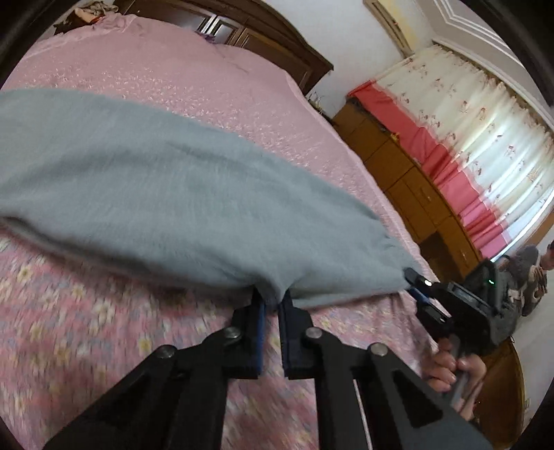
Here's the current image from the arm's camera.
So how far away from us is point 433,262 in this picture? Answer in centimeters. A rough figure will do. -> I'd estimate 132 cm.
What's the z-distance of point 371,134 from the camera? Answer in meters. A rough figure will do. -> Maybe 1.81 m.
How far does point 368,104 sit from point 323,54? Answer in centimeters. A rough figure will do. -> My estimate is 72 cm.
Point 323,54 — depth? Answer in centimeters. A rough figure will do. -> Estimated at 152 cm.
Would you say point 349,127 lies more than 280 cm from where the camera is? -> no
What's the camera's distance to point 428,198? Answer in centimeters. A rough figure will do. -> Roughly 137 cm.
